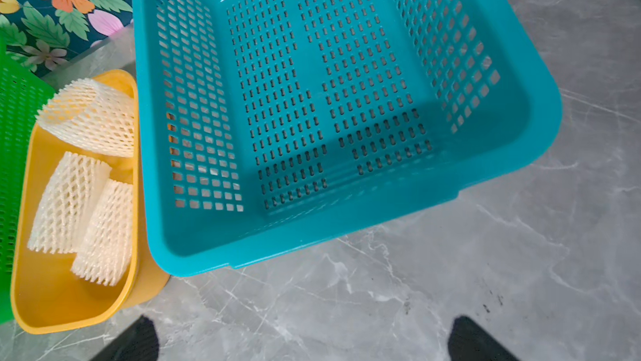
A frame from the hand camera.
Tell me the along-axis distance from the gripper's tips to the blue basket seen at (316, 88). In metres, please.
0.252m
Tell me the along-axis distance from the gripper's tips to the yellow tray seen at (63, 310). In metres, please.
0.152m
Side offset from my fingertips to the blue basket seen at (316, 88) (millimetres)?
21mm right
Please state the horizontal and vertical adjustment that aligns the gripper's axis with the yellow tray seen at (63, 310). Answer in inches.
9.7in left, 7.2in down
